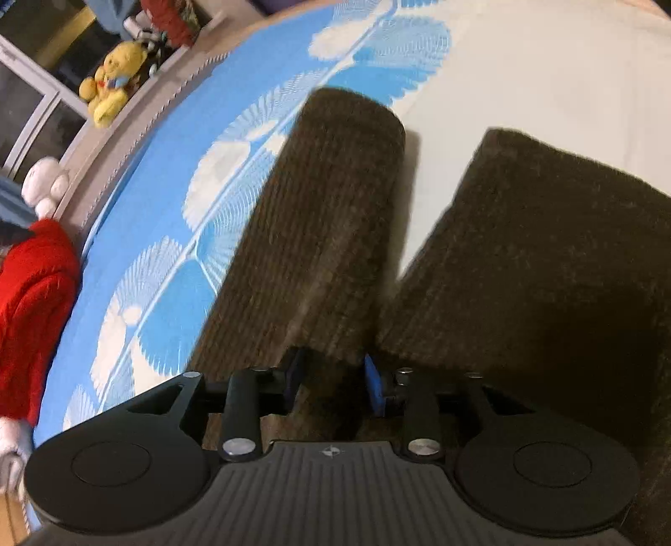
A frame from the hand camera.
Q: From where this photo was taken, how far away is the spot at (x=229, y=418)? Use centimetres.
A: 6.7 centimetres.
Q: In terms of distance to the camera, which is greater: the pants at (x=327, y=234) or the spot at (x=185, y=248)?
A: The spot at (x=185, y=248).
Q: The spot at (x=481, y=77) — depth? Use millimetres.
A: 212 millimetres.
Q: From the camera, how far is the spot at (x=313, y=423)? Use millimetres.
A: 135 millimetres.
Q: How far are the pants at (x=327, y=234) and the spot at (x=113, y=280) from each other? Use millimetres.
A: 510 millimetres.
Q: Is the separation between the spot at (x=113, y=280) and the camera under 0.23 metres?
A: No.
